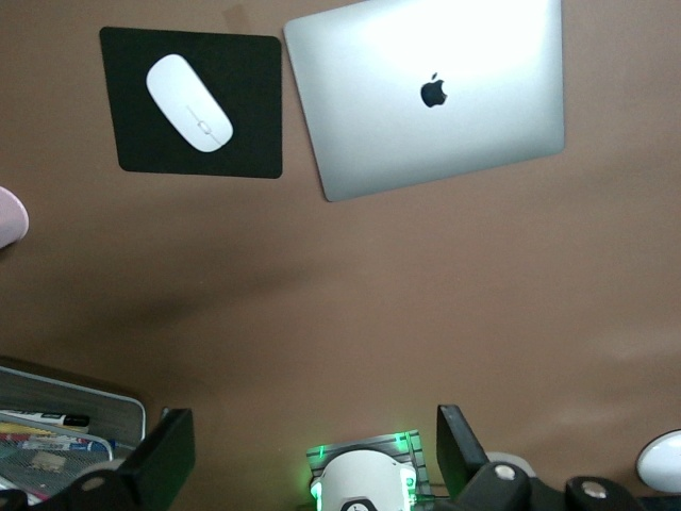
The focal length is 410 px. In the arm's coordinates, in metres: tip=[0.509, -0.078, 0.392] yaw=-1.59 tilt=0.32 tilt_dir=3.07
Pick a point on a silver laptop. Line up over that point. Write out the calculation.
Silver laptop: pixel (421, 91)
Where the gripper would land: (339, 187)
Error right in the image: about 0.099 m
Error up in the image: about 0.113 m
Image right, in the arm's axes = (cos(yaw), sin(yaw)) = (cos(-1.59), sin(-1.59)) = (-0.019, -1.000)
Image up, in the arm's axes = (-sin(yaw), cos(yaw)) = (1.000, -0.019)
Move = error right * image right + error up * image up = 0.099 * (-0.019, -1.000) + 0.113 * (1.000, -0.019) = (0.111, -0.101) m
Target = tip + move = (0.509, -0.078) + (0.111, -0.101) = (0.620, -0.179) m
Length of the move = sqrt(0.111^2 + (-0.101)^2) = 0.150 m
Already lined up (within 0.02 m)? 0.150 >= 0.02, so no
